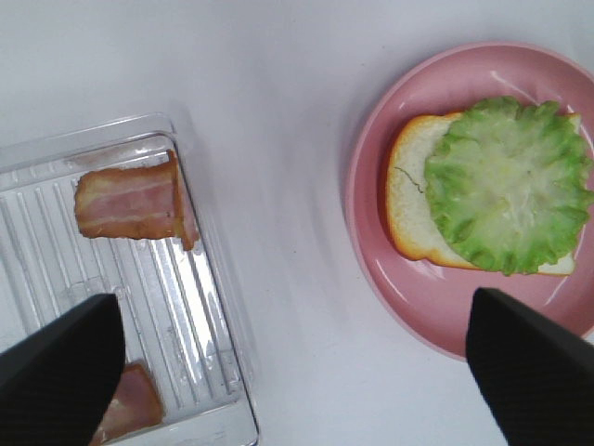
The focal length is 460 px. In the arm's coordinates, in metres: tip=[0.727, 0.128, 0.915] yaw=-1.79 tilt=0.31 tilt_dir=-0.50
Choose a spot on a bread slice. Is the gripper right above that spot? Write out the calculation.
Bread slice: pixel (418, 239)
Spot straight below the gripper: (264, 231)
Offset right in the picture ~ 0.098 m
Offset up in the picture ~ -0.002 m
Picture right, in the arm's axes = (cos(yaw), sin(yaw)) = (cos(-1.79), sin(-1.79)) = (-0.217, -0.976)
Picture up, in the arm's axes = (-sin(yaw), cos(yaw)) = (0.976, -0.217)
Move = offset right * picture right + offset up * picture up = 0.098 * (-0.217, -0.976) + (-0.002) * (0.976, -0.217) = (-0.023, -0.095) m
Target = tip + move = (0.727, 0.128) + (-0.023, -0.095) = (0.704, 0.033) m
Distance to move = sqrt((-0.023)**2 + (-0.095)**2) = 0.098 m
Lined up (within 0.02 m)? 0.098 >= 0.02, so no
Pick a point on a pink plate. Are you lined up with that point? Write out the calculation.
Pink plate: pixel (428, 296)
Spot straight below the gripper: (264, 231)
Offset right in the picture ~ 0.113 m
Offset up in the picture ~ -0.044 m
Picture right, in the arm's axes = (cos(yaw), sin(yaw)) = (cos(-1.79), sin(-1.79)) = (-0.217, -0.976)
Picture up, in the arm's axes = (-sin(yaw), cos(yaw)) = (0.976, -0.217)
Move = offset right * picture right + offset up * picture up = 0.113 * (-0.217, -0.976) + (-0.044) * (0.976, -0.217) = (-0.067, -0.101) m
Target = tip + move = (0.727, 0.128) + (-0.067, -0.101) = (0.660, 0.027) m
Distance to move = sqrt((-0.067)**2 + (-0.101)**2) = 0.121 m
Lined up (within 0.02 m)? 0.121 >= 0.02, so no
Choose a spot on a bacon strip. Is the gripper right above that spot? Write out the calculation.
Bacon strip: pixel (139, 202)
Spot straight below the gripper: (264, 231)
Offset right in the picture ~ -0.078 m
Offset up in the picture ~ 0.019 m
Picture right, in the arm's axes = (cos(yaw), sin(yaw)) = (cos(-1.79), sin(-1.79)) = (-0.217, -0.976)
Picture up, in the arm's axes = (-sin(yaw), cos(yaw)) = (0.976, -0.217)
Move = offset right * picture right + offset up * picture up = -0.078 * (-0.217, -0.976) + 0.019 * (0.976, -0.217) = (0.035, 0.072) m
Target = tip + move = (0.727, 0.128) + (0.035, 0.072) = (0.762, 0.200) m
Distance to move = sqrt(0.035**2 + 0.072**2) = 0.080 m
Lined up (within 0.02 m)? 0.080 >= 0.02, so no
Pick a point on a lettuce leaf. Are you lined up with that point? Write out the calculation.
Lettuce leaf: pixel (508, 169)
Spot straight below the gripper: (264, 231)
Offset right in the picture ~ 0.155 m
Offset up in the picture ~ 0.044 m
Picture right, in the arm's axes = (cos(yaw), sin(yaw)) = (cos(-1.79), sin(-1.79)) = (-0.217, -0.976)
Picture up, in the arm's axes = (-sin(yaw), cos(yaw)) = (0.976, -0.217)
Move = offset right * picture right + offset up * picture up = 0.155 * (-0.217, -0.976) + 0.044 * (0.976, -0.217) = (0.009, -0.161) m
Target = tip + move = (0.727, 0.128) + (0.009, -0.161) = (0.736, -0.033) m
Distance to move = sqrt(0.009**2 + (-0.161)**2) = 0.161 m
Lined up (within 0.02 m)? 0.161 >= 0.02, so no
